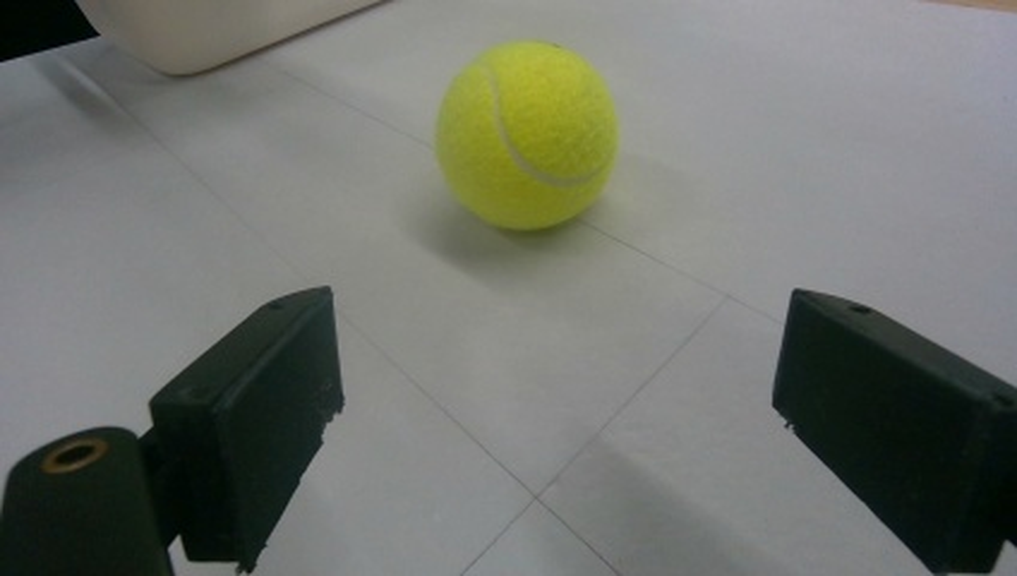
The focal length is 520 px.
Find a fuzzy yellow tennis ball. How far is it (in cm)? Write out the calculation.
Pixel: (528, 126)
Edges: (527, 42), (527, 229)
Apparent span = 229 - 42 = 187 px
Real span ≈ 6.2 cm
Depth = focal length · real span / apparent span = 520 · 6.2 / 187 = 17.2 cm
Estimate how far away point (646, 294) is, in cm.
17.9
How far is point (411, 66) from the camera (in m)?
0.337
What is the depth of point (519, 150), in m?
0.164
